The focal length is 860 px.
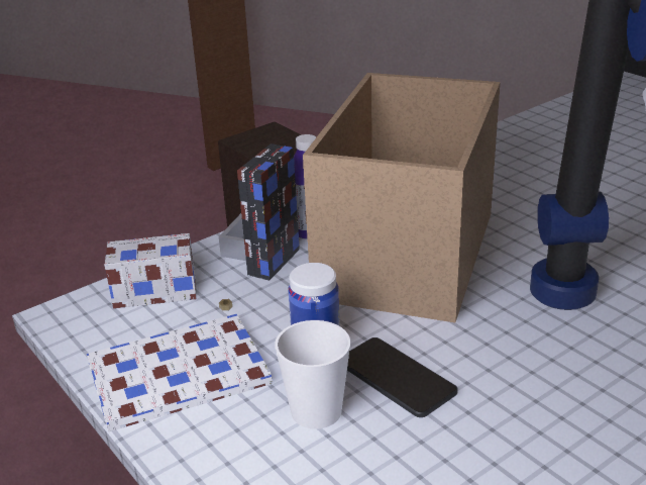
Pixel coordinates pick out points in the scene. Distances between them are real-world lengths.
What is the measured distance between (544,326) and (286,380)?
0.371 metres

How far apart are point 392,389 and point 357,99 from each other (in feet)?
1.481

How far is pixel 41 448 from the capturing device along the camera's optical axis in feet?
7.124

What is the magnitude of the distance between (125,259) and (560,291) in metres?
0.578

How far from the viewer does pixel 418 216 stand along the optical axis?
3.494ft

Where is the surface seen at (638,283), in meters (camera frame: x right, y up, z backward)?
(0.432, -0.056, -1.191)

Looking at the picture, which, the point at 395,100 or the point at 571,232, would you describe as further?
the point at 395,100

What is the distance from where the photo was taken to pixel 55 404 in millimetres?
2312

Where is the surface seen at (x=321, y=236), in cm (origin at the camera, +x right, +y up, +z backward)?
(-0.2, 0.7, -112.6)

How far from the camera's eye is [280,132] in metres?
2.962

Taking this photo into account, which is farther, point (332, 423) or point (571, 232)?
point (571, 232)

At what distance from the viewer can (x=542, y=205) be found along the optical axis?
112.1 centimetres

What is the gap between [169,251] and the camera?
117.0 centimetres

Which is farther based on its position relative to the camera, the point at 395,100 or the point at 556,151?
the point at 556,151

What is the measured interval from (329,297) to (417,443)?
0.197 metres

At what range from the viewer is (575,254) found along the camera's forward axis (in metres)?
1.116

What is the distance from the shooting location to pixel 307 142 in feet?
4.134
